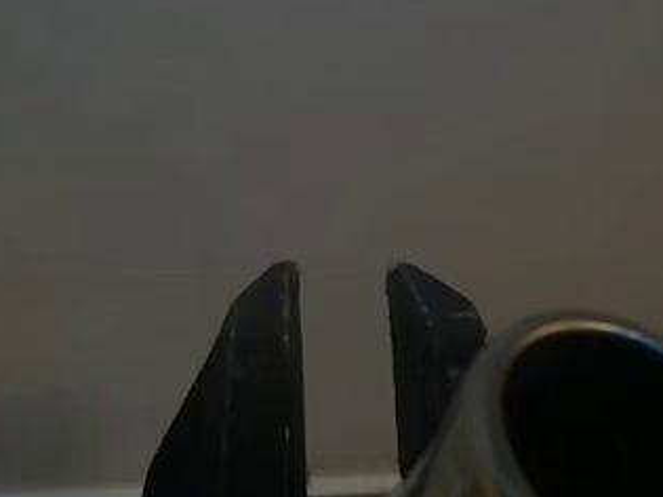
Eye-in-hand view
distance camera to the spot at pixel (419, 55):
40 centimetres
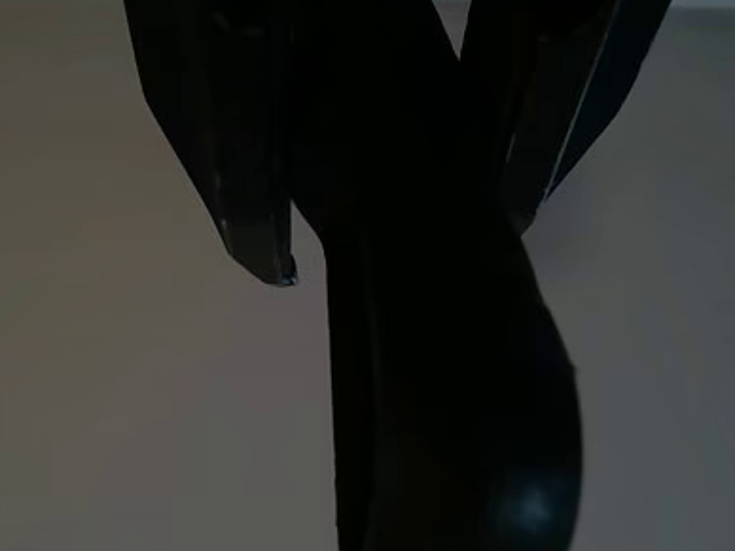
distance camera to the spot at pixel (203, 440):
33 centimetres
